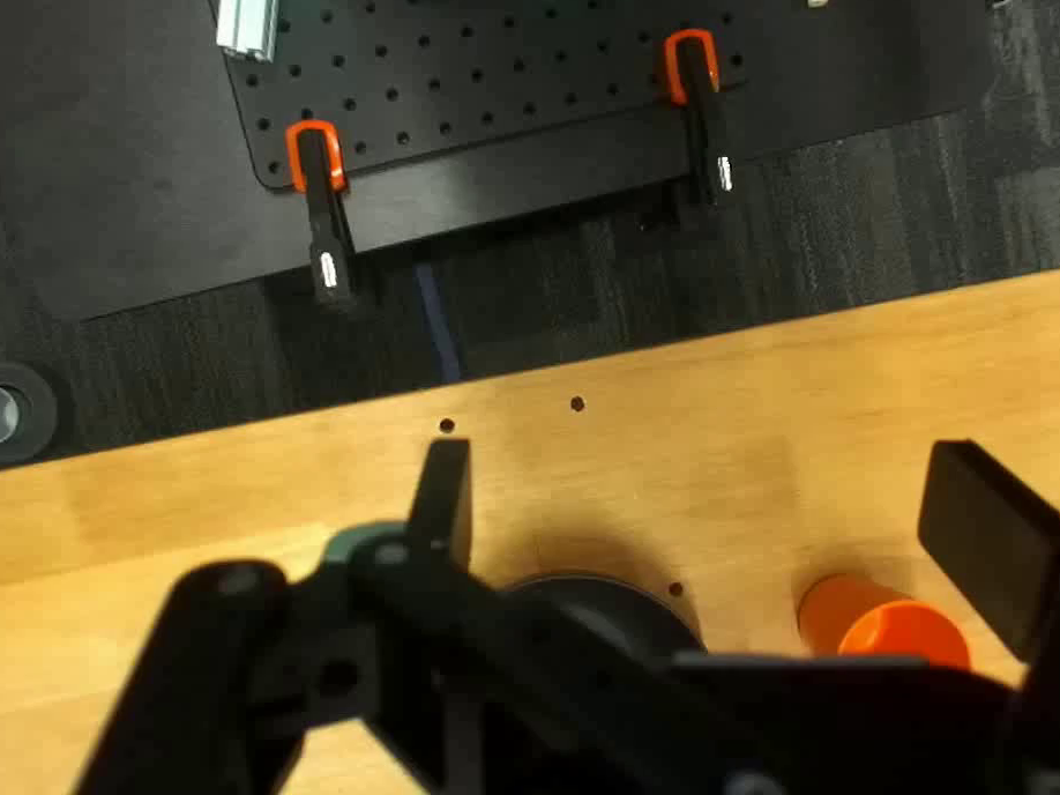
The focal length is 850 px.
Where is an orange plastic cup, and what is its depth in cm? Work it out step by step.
Pixel: (857, 617)
Edges: (798, 612), (954, 625)
Size in pixels = √((954 − 798)² + (625 − 612)²) = 157 px
Actual size ≈ 9.3 cm
Depth = focal length × actual size / size in pixels = 850 × 9.3 / 157 = 50.4 cm
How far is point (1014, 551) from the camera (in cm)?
13.1
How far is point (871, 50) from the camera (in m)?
0.515
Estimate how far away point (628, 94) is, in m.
0.510
